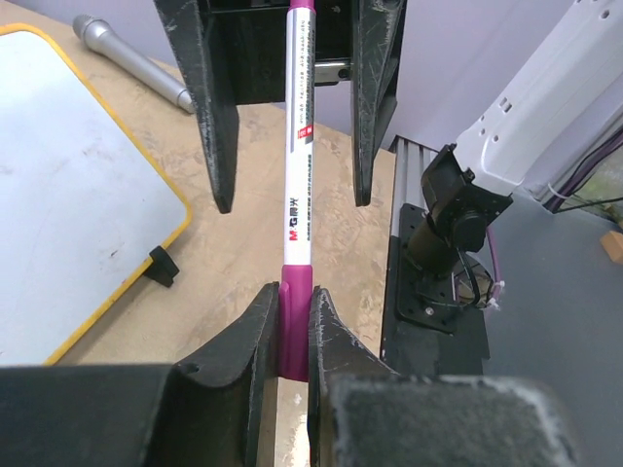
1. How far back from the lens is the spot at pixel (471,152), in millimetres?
361
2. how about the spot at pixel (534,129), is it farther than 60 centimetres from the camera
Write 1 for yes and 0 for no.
0
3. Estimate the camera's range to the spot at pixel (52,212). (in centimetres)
28.9
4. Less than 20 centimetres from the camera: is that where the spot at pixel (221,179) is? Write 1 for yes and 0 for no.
1
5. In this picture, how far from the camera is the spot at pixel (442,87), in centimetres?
62.0
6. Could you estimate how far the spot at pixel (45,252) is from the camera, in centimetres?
27.9
